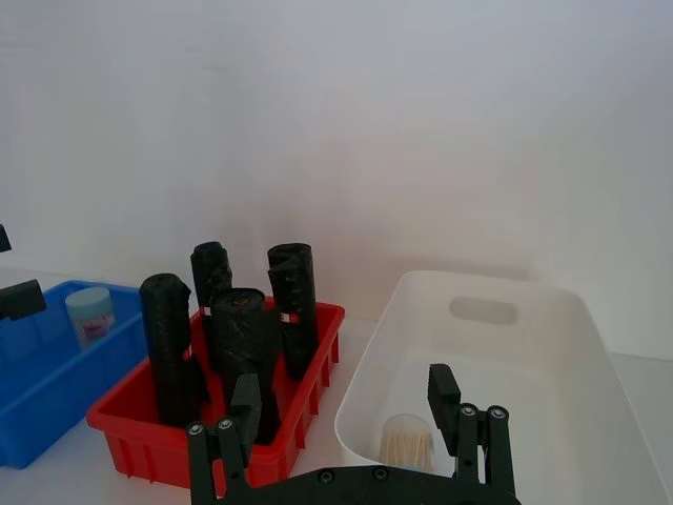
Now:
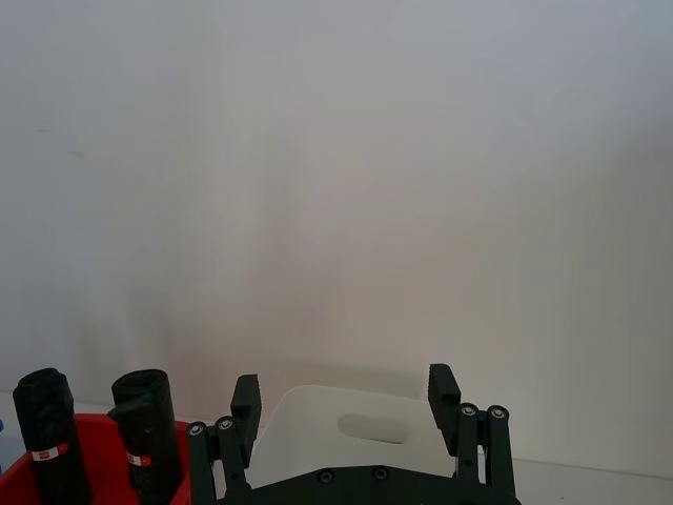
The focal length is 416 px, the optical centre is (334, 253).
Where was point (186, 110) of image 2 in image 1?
[318, 21]
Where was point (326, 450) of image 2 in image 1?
[437, 332]
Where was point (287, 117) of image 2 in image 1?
[412, 20]
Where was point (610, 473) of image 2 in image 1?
out of view
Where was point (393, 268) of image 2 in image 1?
[506, 165]
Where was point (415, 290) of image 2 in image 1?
[527, 186]
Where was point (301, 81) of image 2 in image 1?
out of view
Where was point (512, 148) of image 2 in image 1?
[641, 34]
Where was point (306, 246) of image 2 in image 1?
[423, 146]
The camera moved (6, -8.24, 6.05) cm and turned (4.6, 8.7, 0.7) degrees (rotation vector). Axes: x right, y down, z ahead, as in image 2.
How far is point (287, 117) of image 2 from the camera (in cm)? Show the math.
Same point in image 1: (412, 20)
Lens distortion: small
Without the rotation = (412, 20) rotated by (-4.6, -8.7, -0.7) degrees = (344, 65)
Shift in x = 344 - 287 = 57 px
Pixels from centre = 344 - 334 = 10 px
Depth = (focal length × move right - pixels from centre × move ahead) / shift = (416 × 6 - 10 × 6.05) / 57 = (2496 - 60.5) / 57 = 2435.5 / 57 = 42.7 cm
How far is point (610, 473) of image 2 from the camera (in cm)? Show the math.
Same point in image 1: out of view, so can't triangulate
Depth ≈ 49.2 cm
